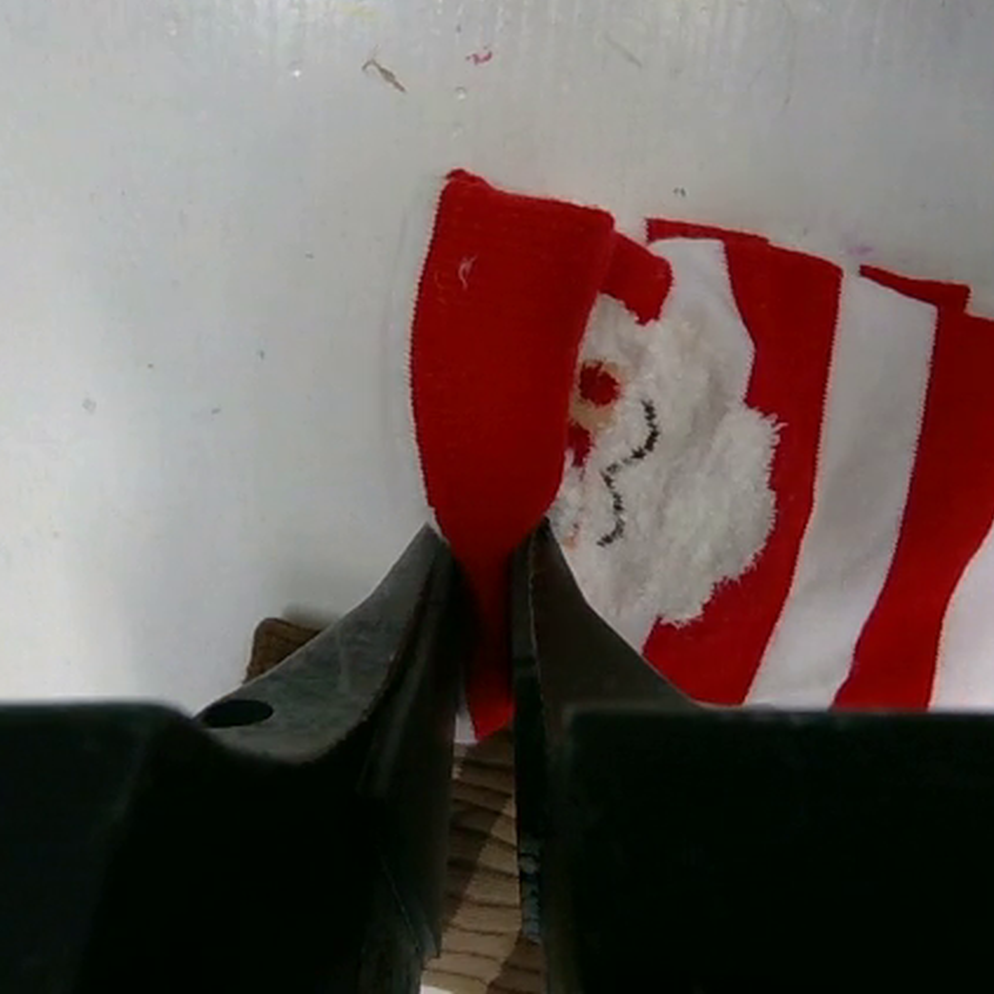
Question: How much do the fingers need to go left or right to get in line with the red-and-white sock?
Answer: right 5.5 centimeters

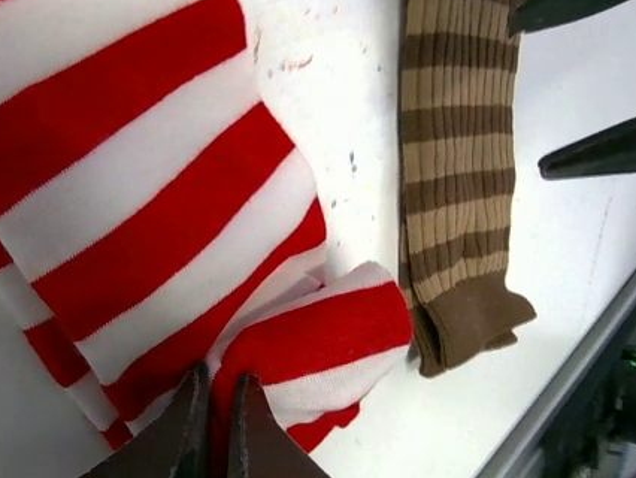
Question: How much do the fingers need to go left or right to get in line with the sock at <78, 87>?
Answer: left 2.9 centimeters

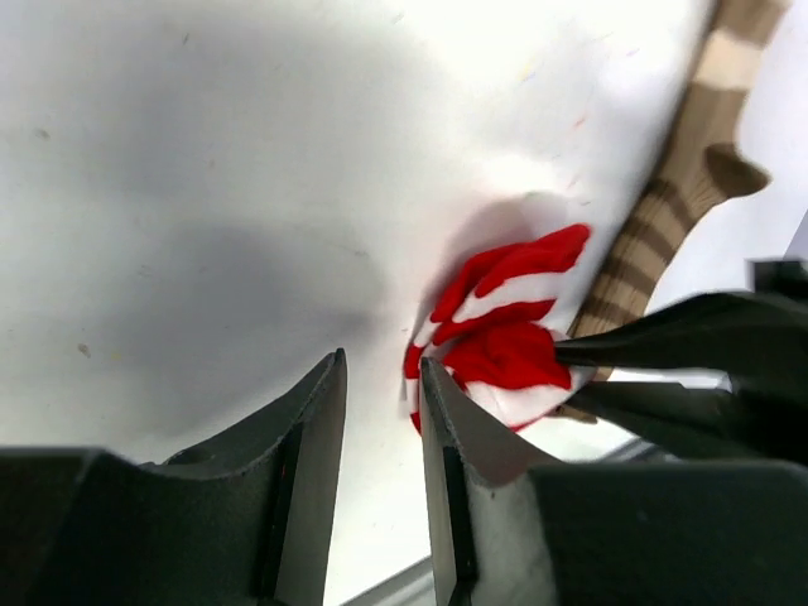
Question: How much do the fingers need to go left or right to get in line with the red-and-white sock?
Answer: right 3.8 centimeters

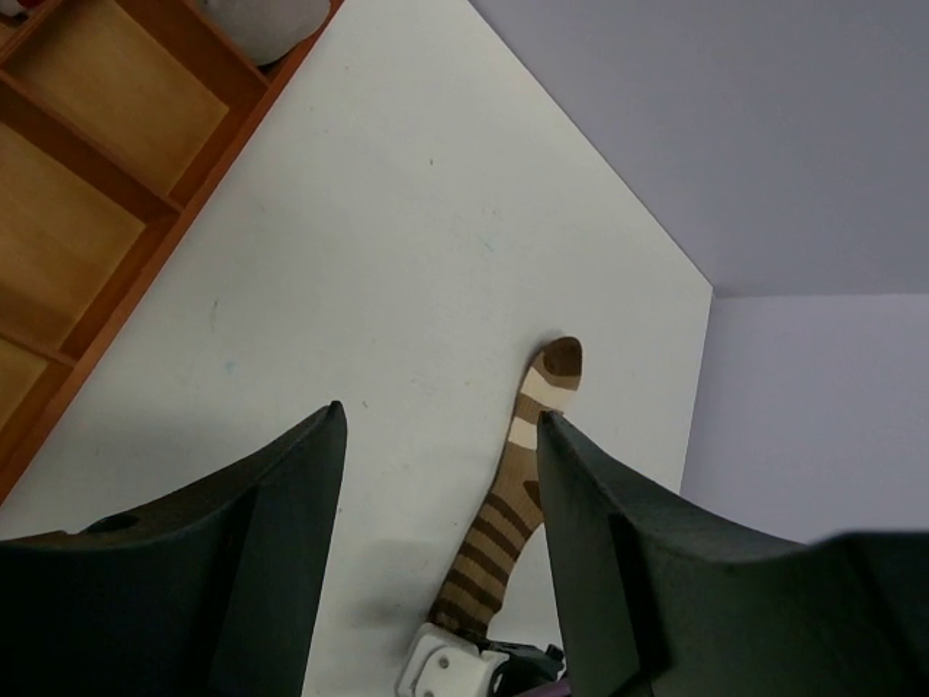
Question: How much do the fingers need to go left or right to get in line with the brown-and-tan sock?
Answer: right 1.1 centimeters

